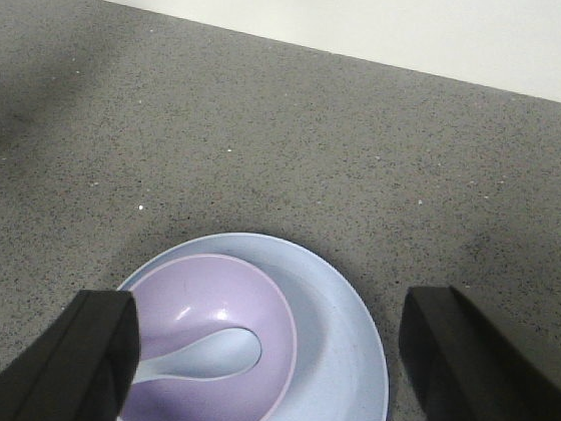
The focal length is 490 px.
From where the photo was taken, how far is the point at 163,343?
0.383 meters

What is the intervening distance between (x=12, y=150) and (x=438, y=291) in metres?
0.519

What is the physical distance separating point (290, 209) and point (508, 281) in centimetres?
19.6

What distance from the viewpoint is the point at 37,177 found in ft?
1.620

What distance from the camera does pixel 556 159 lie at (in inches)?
19.74

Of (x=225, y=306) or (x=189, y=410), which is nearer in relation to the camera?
(x=189, y=410)

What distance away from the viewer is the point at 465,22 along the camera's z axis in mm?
505

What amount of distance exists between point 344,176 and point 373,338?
17.4 cm

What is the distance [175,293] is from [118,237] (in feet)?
0.351

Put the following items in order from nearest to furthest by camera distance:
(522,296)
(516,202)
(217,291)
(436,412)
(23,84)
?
(436,412), (217,291), (522,296), (516,202), (23,84)

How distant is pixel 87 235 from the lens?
45.5 cm

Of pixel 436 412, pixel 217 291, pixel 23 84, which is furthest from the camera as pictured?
pixel 23 84

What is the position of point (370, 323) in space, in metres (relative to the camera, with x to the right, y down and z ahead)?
(0.067, 0.084, 0.378)

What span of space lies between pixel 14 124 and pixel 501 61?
52.7cm

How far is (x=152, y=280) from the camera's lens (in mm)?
366

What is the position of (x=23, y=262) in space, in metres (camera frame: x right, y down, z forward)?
(-0.227, 0.046, 0.439)

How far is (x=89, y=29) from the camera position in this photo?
2.078 ft

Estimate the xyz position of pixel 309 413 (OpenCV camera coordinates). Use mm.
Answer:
(20, 144, 361)

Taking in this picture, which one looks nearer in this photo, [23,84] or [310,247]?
[310,247]

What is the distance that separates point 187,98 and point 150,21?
0.525 ft

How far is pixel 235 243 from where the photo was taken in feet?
1.382

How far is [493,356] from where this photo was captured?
94 millimetres
